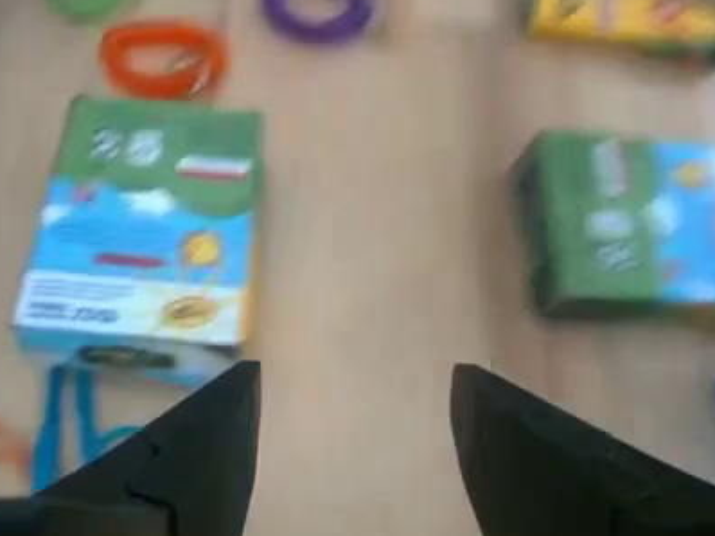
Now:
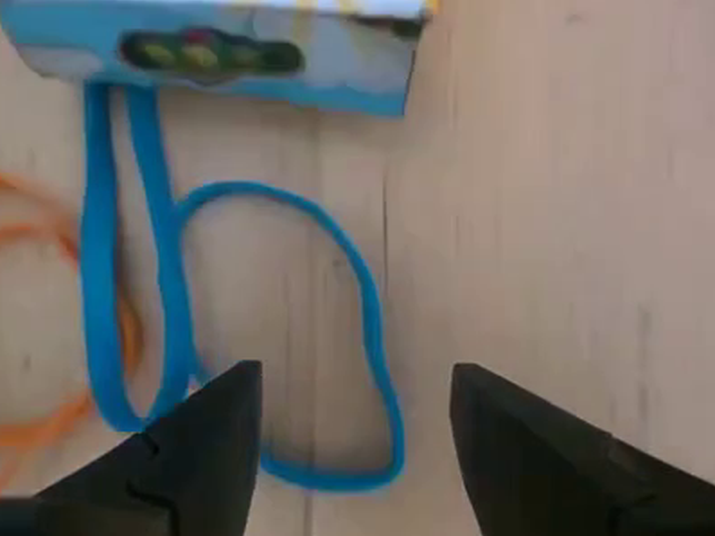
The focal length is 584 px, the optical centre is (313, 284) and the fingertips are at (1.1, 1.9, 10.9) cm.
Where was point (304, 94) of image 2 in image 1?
[177, 379]
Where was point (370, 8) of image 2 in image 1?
[212, 341]
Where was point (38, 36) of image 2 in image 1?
[34, 346]
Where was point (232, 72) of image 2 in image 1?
[137, 367]
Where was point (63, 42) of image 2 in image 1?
[47, 349]
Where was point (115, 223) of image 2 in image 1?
[58, 448]
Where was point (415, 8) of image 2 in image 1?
[233, 342]
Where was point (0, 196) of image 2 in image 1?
out of view
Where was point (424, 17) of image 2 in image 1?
[238, 346]
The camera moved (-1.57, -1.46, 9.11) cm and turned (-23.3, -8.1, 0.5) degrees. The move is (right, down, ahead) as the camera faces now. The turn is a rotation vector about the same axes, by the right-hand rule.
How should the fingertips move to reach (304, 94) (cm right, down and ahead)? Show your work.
Match in image 1: (177, 379)
Lens distortion: small
Corrected for the turn = (177, 379) rotated by (23.3, 8.1, -0.5) degrees = (261, 139)
Disparity in y = 139 - 94 = 45 px
Pixels from centre = 139 - 284 = -145 px
Depth = (focal length * move down - pixels from centre * move ahead) / disparity = (584 * (-1.46) - (-145) * 9.11) / 45 = (-852.64 - (-1320.95)) / 45 = 468.31 / 45 = 10.4 cm
Right of the camera = (x - centre x) * depth / focal length = (304 - 313) * 10.4 / 584 = -0.2 cm
Down from the camera = (y - centre y) * depth / focal length = (94 - 284) * 10.4 / 584 = -3.4 cm
Offset = (right, down, depth) - fingertips = (-0.2, -3.4, 10.4) - (1.1, 1.9, 10.9) = (-1.3, -5.3, -0.5) cm
Between the fingers? no
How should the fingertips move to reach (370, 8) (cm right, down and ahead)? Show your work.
Match in image 1: (212, 341)
Lens distortion: small
Corrected for the turn = (212, 341) rotated by (23.3, 8.1, -0.5) degrees = (294, 98)
Disparity in y = 98 - 8 = 90 px
Pixels from centre = 98 - 284 = -186 px
Depth = (focal length * move down - pixels from centre * move ahead) / disparity = (584 * (-1.46) - (-186) * 9.11) / 90 = (-852.64 - (-1694.46)) / 90 = 841.82 / 90 = 9.4 cm
Right of the camera = (x - centre x) * depth / focal length = (370 - 313) * 9.4 / 584 = 0.9 cm
Down from the camera = (y - centre y) * depth / focal length = (8 - 284) * 9.4 / 584 = -4.4 cm
Offset = (right, down, depth) - fingertips = (0.9, -4.4, 9.4) - (1.1, 1.9, 10.9) = (-0.2, -6.3, -1.5) cm
Between the fingers? no
